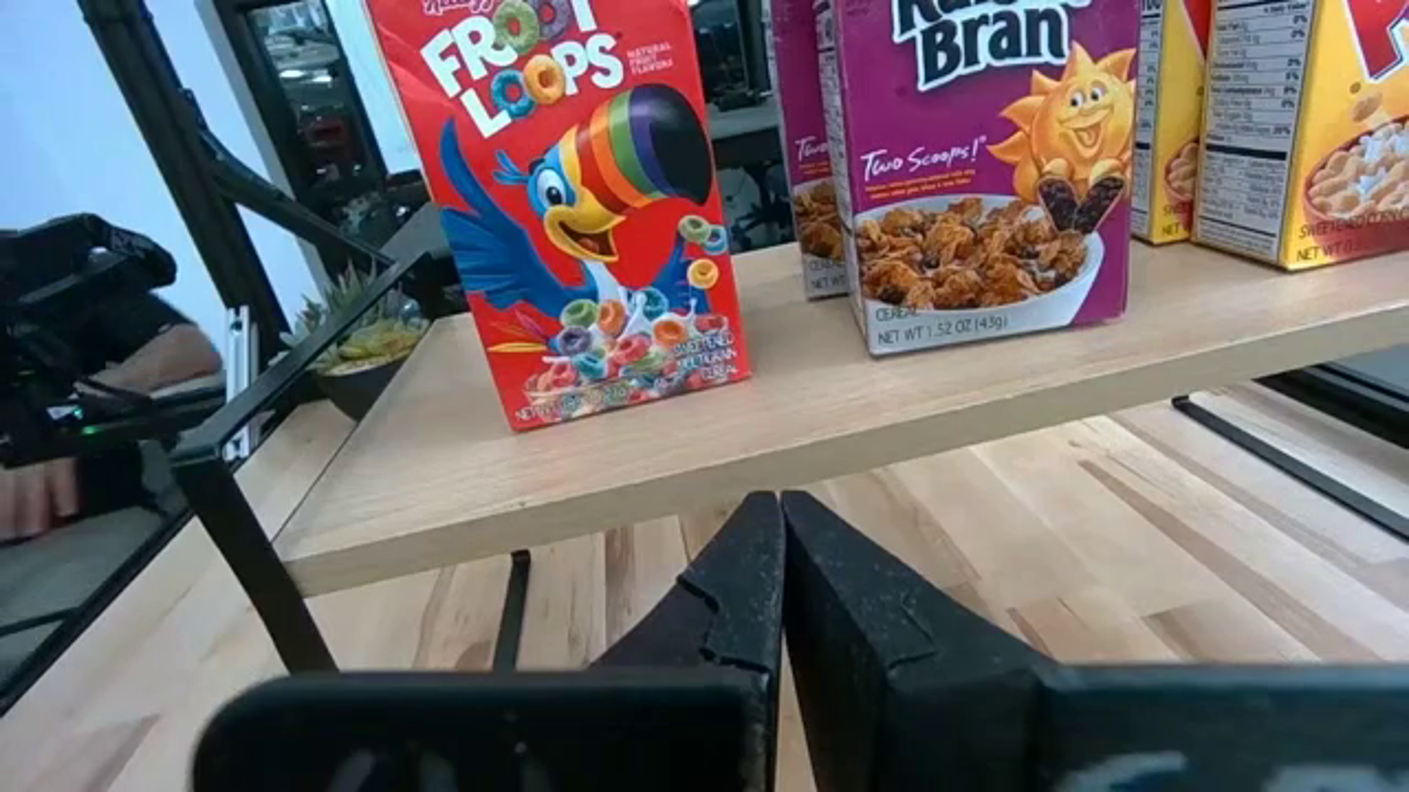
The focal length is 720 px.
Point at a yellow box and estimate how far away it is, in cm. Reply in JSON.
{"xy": [1304, 163], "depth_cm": 20.1}
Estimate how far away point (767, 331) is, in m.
0.250
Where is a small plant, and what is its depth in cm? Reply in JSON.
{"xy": [379, 342], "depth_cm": 61.5}
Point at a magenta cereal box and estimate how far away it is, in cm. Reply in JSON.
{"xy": [976, 86], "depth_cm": 17.9}
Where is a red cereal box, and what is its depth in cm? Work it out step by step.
Position in the image: (544, 84)
Endpoints: (444, 215), (709, 153)
Apparent size = √((709 − 444)² + (215 − 153)²) = 272 px
Physical size ≈ 7.1 cm
Depth = focal length × physical size ÷ apparent size = 720 × 7.1 ÷ 272 = 18.8 cm
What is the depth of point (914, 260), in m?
0.199
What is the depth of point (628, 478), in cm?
17.8
